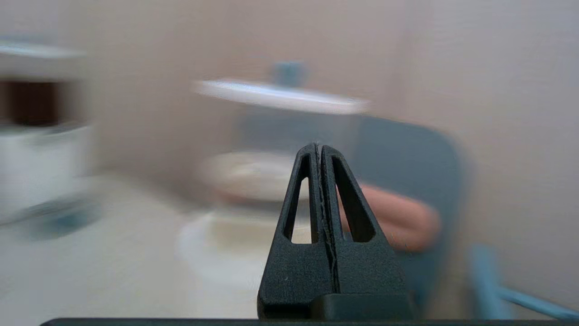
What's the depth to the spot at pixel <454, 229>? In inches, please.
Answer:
Its depth is about 43.4 in.
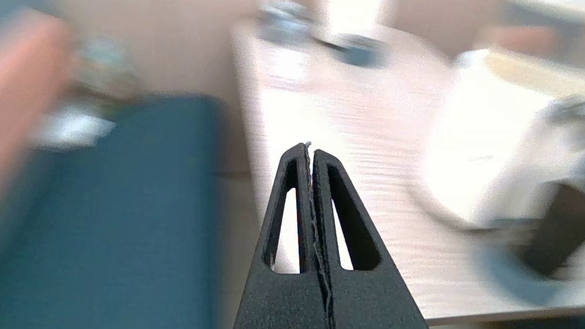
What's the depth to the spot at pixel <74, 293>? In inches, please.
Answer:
Its depth is about 29.9 in.
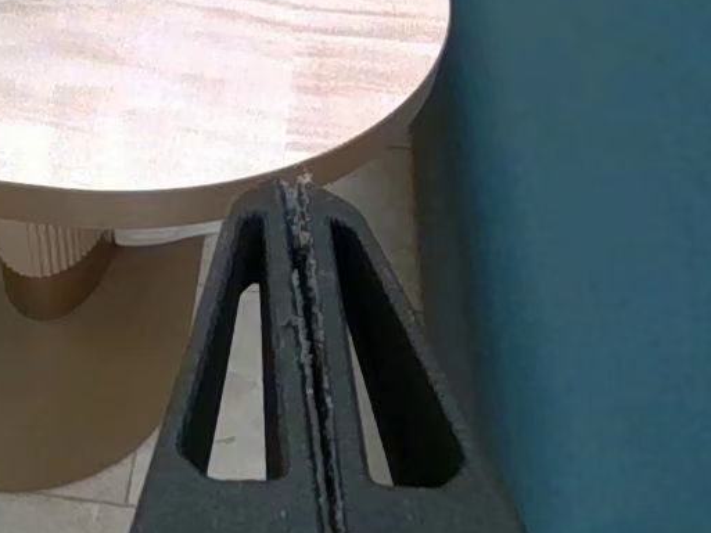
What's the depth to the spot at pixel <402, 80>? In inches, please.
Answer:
Its depth is about 13.4 in.
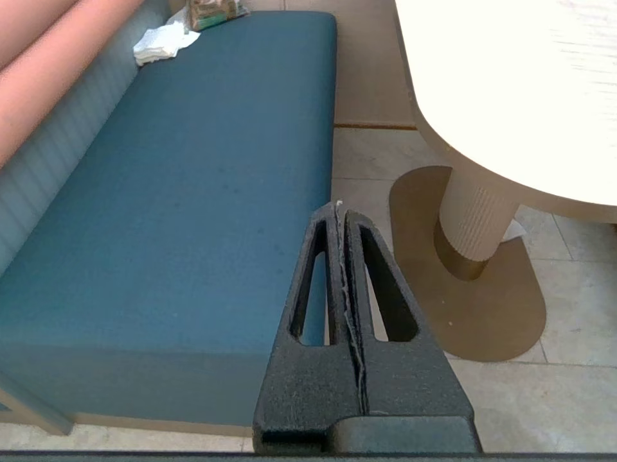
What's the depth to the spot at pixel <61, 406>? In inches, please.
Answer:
Its depth is about 29.6 in.
